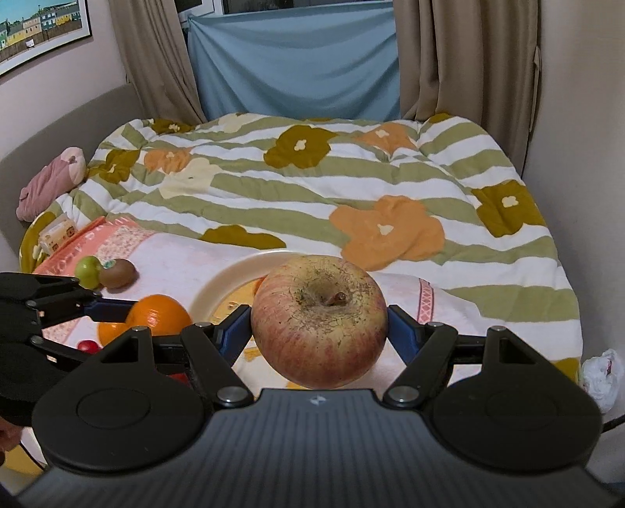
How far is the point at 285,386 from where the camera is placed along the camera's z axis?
25.0cm

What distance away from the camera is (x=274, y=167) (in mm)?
922

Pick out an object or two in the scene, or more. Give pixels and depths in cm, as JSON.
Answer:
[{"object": "apple", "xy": [318, 321], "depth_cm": 11.1}]

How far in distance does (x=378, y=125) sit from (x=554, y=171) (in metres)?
0.744

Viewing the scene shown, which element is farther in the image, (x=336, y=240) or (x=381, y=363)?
(x=336, y=240)

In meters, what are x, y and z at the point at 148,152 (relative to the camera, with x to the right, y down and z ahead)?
(-0.715, -0.379, 1.052)

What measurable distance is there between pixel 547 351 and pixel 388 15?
1.371m

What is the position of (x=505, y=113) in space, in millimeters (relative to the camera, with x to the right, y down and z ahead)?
(824, -563, 991)

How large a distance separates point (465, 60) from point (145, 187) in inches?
52.10

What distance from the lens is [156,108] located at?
144.2 cm

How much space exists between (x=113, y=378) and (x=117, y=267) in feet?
1.272

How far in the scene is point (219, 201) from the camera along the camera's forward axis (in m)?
0.847

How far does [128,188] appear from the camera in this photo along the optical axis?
97.9 centimetres

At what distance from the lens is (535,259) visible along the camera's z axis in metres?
0.481

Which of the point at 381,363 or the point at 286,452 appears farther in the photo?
the point at 381,363

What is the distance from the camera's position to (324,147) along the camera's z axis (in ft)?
2.920

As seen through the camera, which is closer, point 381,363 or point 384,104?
point 381,363

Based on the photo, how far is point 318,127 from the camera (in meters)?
0.988
